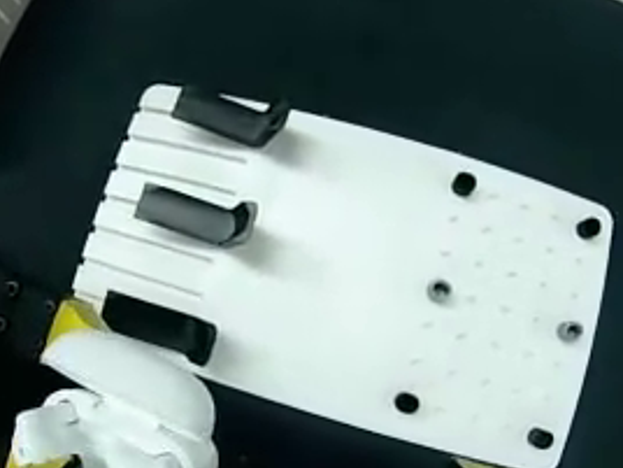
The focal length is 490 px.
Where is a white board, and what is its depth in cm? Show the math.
Pixel: (331, 310)
Edge pixels: (305, 411), (387, 137)
Apparent size = √((387 − 305)² + (411 − 137)²) = 286 px
Real size ≈ 15.8 cm
Depth = focal length × real size / apparent size = 490 × 15.8 / 286 = 27.1 cm
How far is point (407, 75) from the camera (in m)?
0.275
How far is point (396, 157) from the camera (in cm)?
26.1
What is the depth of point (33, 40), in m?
0.324
